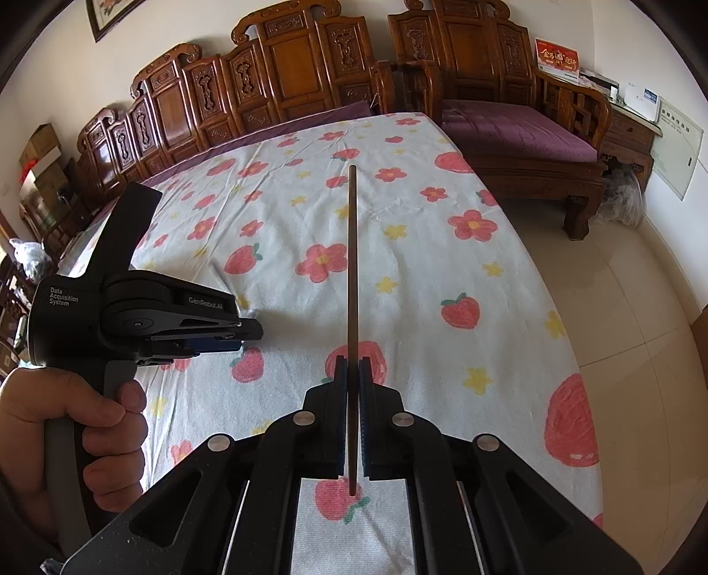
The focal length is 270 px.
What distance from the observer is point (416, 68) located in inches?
22.83

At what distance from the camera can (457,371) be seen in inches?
7.49

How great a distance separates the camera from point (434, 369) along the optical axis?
195 mm

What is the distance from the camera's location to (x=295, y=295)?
262 millimetres

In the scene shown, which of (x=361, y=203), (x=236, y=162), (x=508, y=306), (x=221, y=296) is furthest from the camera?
(x=236, y=162)

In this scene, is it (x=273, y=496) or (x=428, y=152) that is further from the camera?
(x=428, y=152)

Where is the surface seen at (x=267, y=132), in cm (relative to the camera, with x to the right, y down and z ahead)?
(-36.8, -72.1, 98.2)

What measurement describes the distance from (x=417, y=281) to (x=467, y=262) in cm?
5.5

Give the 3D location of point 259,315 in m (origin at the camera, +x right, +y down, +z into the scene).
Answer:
(-0.090, 0.017, 0.255)

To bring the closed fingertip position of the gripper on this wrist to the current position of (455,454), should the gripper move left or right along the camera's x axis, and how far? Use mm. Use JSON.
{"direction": "right", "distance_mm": 30}

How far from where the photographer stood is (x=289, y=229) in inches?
12.92

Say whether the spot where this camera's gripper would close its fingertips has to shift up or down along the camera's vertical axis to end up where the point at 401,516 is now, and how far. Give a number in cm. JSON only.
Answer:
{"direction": "down", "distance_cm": 10.8}

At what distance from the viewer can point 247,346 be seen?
23.7cm

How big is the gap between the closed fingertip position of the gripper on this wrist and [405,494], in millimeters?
102

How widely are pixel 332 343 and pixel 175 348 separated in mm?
129

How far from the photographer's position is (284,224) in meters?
0.336

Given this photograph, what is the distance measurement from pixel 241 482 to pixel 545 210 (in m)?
1.375

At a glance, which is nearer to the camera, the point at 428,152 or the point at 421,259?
the point at 421,259

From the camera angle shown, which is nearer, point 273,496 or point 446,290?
point 273,496

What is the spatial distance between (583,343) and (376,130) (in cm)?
86.3

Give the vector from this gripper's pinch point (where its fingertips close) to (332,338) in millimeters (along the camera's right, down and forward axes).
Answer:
(-17, -3, 98)

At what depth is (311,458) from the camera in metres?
0.066

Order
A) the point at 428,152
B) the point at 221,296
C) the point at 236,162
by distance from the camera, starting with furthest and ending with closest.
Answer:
the point at 236,162 > the point at 428,152 > the point at 221,296

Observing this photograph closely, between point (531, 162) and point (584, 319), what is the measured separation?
1.791ft

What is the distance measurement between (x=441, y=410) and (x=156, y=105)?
1.763m

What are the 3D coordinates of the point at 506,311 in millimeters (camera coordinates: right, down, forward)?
(134, 11, 210)

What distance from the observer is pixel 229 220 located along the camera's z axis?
37.5cm
